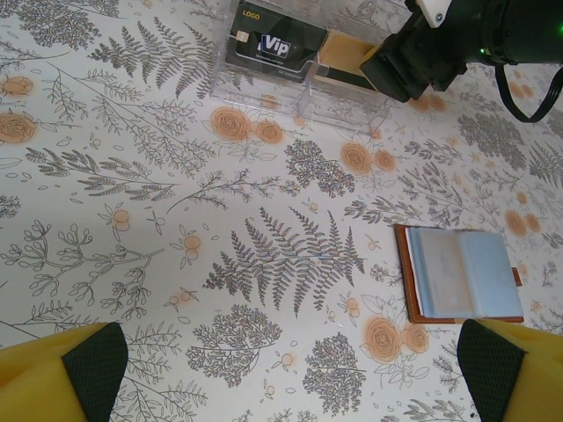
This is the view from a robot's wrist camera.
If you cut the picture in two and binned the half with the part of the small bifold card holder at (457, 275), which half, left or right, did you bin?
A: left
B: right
B
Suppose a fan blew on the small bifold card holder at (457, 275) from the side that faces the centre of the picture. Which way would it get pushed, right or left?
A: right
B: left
A
